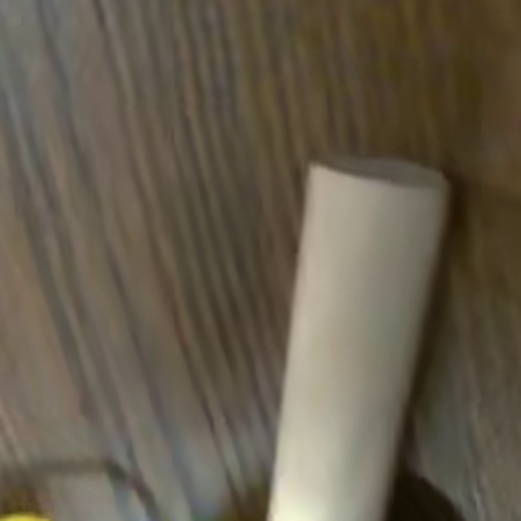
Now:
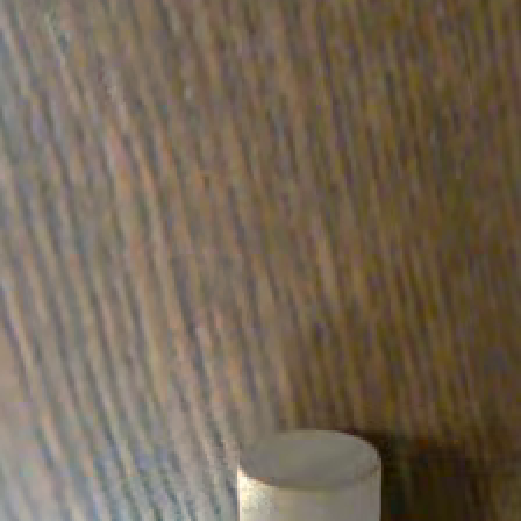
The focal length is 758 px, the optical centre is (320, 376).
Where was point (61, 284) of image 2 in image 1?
[161, 20]
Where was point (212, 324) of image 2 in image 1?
[296, 55]
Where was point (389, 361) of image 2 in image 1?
[465, 98]
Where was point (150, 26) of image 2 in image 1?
out of view
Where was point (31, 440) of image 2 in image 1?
[128, 177]
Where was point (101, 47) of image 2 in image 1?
out of view
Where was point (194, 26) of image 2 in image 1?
out of view
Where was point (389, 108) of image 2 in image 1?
out of view
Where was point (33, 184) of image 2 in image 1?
out of view
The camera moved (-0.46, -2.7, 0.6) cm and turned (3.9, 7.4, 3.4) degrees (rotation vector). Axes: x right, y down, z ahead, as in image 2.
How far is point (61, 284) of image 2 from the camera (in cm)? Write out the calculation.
Match in image 1: (161, 20)
Lens distortion: small
With the camera's turn undone = (161, 20) rotated by (-3.9, -7.4, -3.4) degrees = (42, 82)
Shift in y = 82 − 284 = -202 px
Pixels from centre = 82 − 376 = -294 px
Depth = (focal length × move down − pixels from centre × move ahead) ÷ shift = (758 × (-2.7) − (-294) × 0.6) ÷ (-202) = (-2046.6 − (-176.4)) ÷ (-202) = -1870.2 ÷ (-202) = 9.3 cm
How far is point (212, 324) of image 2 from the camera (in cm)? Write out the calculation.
Match in image 1: (296, 55)
Lens distortion: small
With the camera's turn undone = (296, 55) rotated by (-3.9, -7.4, -3.4) degrees = (182, 115)
Shift in y = 115 − 324 = -209 px
Pixels from centre = 115 − 376 = -261 px
Depth = (focal length × move down − pixels from centre × move ahead) ÷ shift = (758 × (-2.7) − (-261) × 0.6) ÷ (-209) = (-2046.6 − (-156.6)) ÷ (-209) = -1890 ÷ (-209) = 9.0 cm
